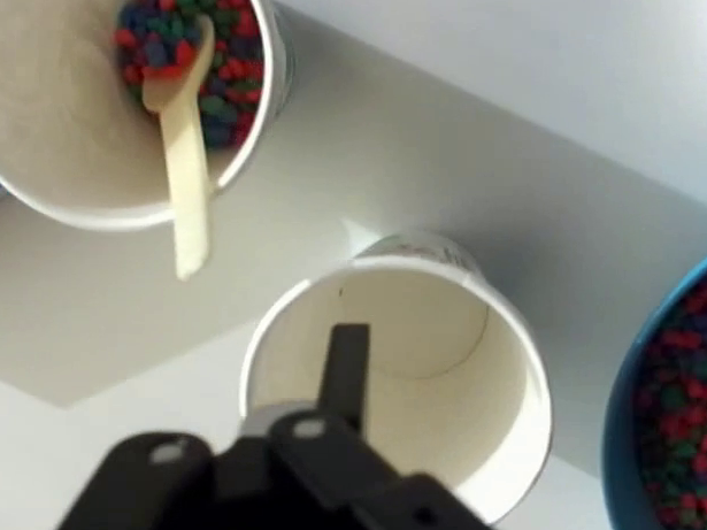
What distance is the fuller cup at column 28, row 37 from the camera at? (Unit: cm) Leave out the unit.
25.7
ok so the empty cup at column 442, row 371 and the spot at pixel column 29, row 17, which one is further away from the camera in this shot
empty cup at column 442, row 371
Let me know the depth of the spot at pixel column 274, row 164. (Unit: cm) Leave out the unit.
34.1
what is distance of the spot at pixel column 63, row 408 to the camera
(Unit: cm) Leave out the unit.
37.6
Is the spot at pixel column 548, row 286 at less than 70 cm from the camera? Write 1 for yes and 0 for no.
1
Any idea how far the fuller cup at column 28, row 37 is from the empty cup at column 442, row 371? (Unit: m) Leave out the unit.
0.197
